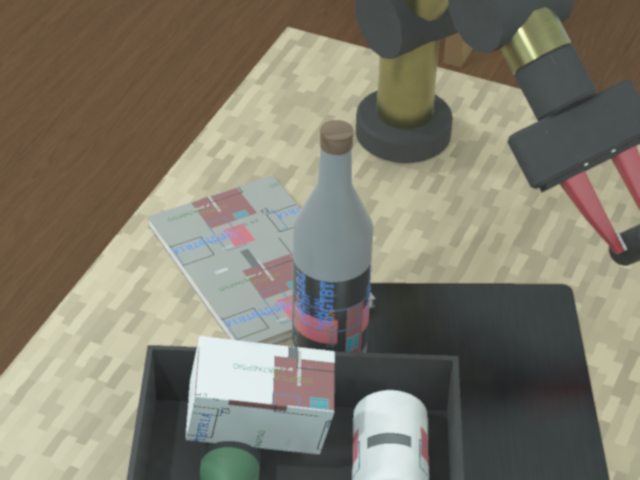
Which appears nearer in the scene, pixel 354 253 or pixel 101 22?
pixel 354 253

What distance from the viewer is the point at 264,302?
168.1 cm

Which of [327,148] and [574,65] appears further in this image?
[574,65]

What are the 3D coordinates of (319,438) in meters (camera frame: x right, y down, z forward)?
(0.000, 0.183, 1.472)

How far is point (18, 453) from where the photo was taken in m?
1.537

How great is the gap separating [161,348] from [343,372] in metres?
0.178

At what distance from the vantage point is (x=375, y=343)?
1.658 meters

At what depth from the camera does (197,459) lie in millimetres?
1531

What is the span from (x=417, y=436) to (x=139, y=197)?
5.910 ft

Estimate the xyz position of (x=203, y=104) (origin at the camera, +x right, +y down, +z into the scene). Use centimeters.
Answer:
(-25.0, -29.1, 343.8)

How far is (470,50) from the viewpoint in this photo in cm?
359.3

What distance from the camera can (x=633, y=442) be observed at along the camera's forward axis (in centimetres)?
156.4

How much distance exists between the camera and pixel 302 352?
147.1 cm

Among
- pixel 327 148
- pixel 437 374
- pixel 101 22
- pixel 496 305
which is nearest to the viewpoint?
pixel 327 148

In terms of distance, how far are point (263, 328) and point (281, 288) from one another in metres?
0.063

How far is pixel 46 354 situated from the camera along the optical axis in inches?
64.45

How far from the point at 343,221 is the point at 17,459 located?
1.278 ft
